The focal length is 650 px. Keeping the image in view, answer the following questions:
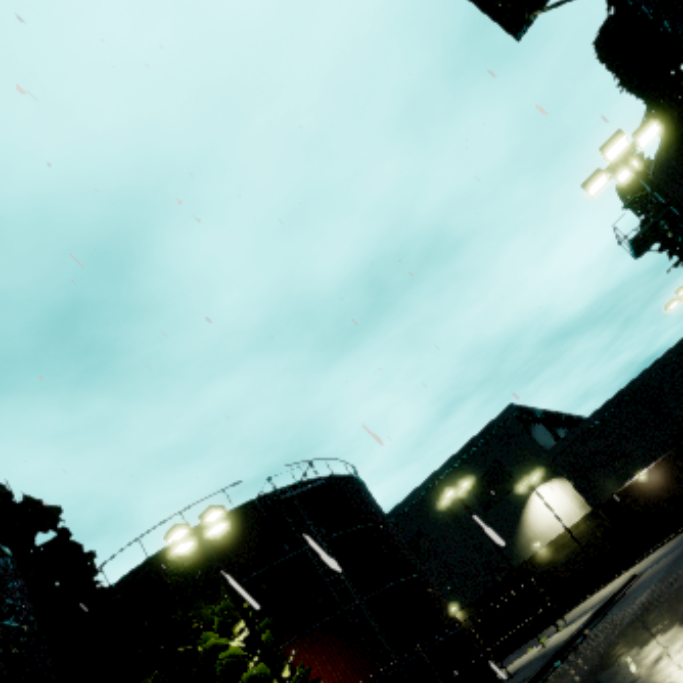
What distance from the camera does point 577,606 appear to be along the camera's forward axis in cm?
5023

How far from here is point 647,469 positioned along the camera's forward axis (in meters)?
51.4

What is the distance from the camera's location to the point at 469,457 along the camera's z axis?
2266 inches

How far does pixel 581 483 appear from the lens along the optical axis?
52.1 m

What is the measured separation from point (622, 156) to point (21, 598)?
71.5 ft

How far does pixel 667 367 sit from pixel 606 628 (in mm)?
33704

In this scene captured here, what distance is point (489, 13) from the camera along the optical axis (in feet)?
44.9

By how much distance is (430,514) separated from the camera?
5874cm

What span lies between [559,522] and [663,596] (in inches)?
1382

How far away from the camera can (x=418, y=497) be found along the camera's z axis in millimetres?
59004

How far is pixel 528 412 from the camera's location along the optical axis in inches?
2280

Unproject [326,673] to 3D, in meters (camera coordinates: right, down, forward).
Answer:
(-0.55, 13.23, 24.62)

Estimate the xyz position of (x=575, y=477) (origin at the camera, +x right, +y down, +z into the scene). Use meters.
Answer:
(19.30, 11.47, 52.40)

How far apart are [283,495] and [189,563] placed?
4.81 m

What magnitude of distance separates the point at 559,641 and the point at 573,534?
22179mm

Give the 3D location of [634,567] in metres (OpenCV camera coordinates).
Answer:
(22.17, 17.25, 47.33)

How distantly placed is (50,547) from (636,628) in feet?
65.8

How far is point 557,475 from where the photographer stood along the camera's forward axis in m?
52.7
